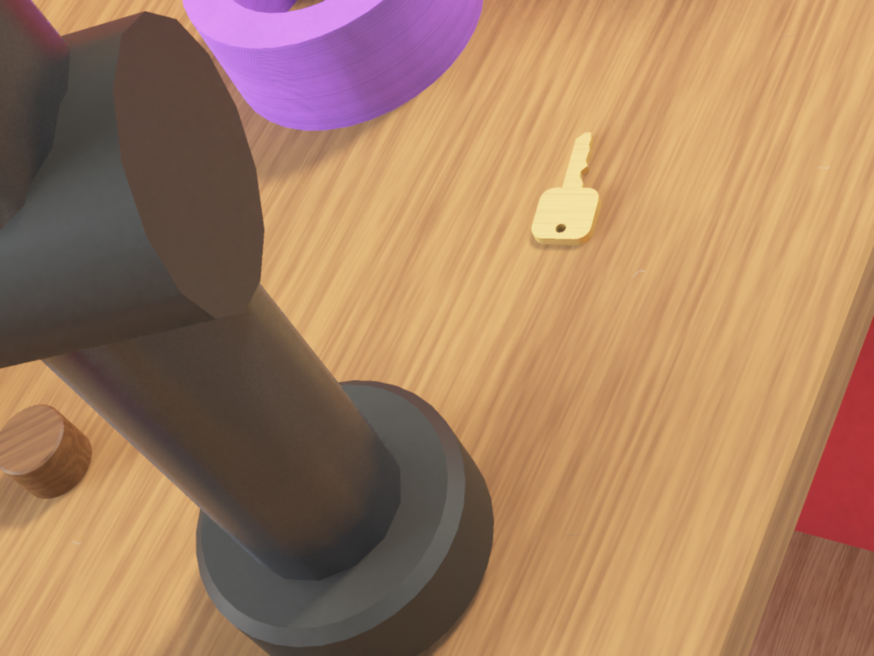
distance camera pixel (744, 542)
Use millimeters. Answer: 428 mm
distance camera pixel (63, 272)
Use millimeters. Answer: 297 mm
distance camera the cylinder seen at (43, 452)
Use millimeters. Answer: 514 mm
distance camera pixel (72, 172)
Use millimeters. Answer: 289 mm
distance camera the key seen at (569, 203)
Use millimeters. Answer: 514 mm
distance camera pixel (609, 413)
Use millimeters. Answer: 467 mm
